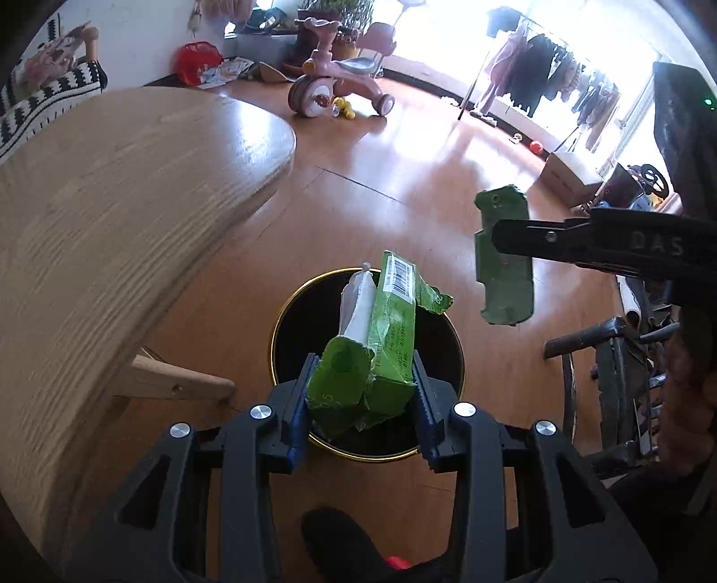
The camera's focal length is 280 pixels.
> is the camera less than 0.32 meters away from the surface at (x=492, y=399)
Nope
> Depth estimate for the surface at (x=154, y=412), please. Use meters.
0.389 meters
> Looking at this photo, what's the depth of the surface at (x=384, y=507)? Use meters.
0.411 meters
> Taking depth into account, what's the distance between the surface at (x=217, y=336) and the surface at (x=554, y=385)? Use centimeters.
95.9 centimeters
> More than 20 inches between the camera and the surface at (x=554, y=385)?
Yep
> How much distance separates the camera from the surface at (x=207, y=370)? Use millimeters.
478 millimeters
